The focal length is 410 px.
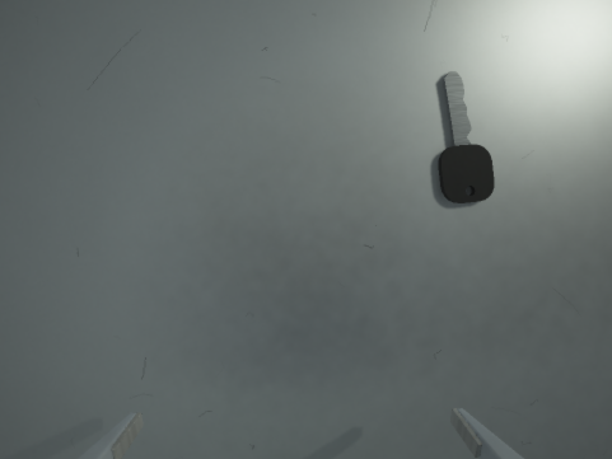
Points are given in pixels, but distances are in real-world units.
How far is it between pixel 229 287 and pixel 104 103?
89 millimetres

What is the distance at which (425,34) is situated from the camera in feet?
0.483

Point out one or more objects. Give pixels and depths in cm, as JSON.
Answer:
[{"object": "key", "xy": [463, 155], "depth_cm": 14.9}]

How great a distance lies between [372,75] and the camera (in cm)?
14.8

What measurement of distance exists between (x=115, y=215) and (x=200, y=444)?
104 millimetres

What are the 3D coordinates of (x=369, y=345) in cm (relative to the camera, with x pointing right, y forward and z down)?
(2.5, 15.7, 4.6)

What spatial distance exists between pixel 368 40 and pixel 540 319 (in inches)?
5.45

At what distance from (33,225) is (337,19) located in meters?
0.150

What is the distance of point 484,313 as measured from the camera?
0.519ft

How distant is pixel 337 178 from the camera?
0.151 m

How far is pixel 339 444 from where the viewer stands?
0.529 ft

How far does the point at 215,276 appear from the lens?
153 mm

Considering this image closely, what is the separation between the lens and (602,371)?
6.47 inches

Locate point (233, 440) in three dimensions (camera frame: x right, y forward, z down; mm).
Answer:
(-31, 159, 91)

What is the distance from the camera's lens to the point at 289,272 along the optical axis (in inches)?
6.05
